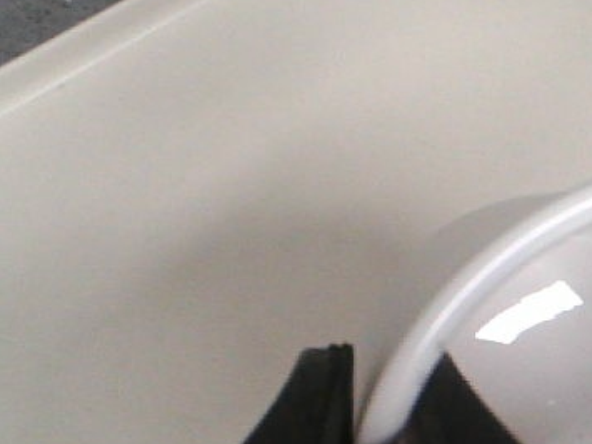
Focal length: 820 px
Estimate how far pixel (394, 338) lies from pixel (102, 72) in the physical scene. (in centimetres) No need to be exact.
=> 22 cm
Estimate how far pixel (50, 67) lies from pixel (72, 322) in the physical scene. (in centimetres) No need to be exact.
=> 9 cm
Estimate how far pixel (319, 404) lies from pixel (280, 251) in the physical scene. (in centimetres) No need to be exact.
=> 18 cm
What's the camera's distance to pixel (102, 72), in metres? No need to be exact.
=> 0.29 m
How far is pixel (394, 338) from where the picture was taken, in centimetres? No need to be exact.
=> 10 cm
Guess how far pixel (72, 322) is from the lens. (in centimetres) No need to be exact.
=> 27 cm
